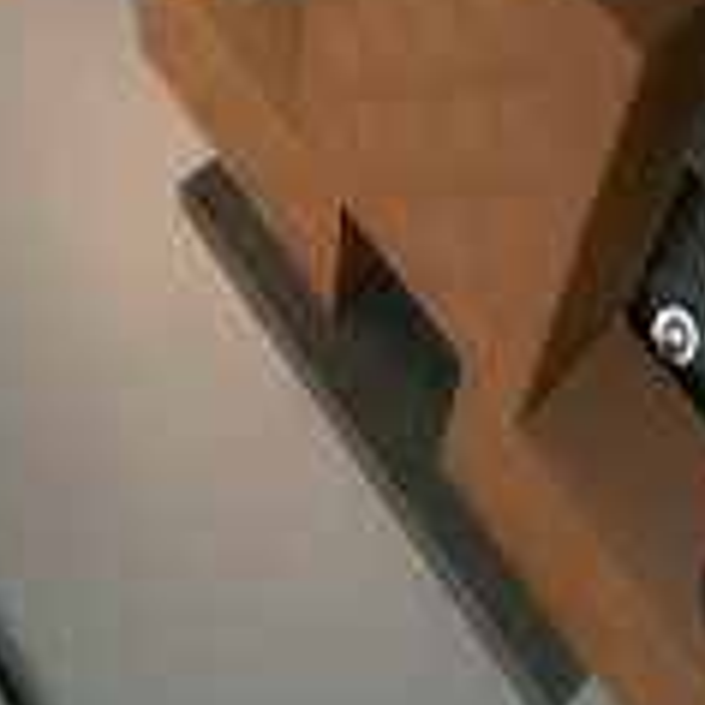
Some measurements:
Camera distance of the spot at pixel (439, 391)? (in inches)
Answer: About 8 in.
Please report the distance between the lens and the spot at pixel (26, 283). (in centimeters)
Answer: Approximately 30 cm.
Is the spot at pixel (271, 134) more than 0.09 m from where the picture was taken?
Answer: yes
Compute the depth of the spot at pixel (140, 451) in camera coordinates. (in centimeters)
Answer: Close to 28 cm.
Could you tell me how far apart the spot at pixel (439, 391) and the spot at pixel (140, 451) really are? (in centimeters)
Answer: Around 11 cm.
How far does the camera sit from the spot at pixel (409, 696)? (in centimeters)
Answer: It's 24 cm away.
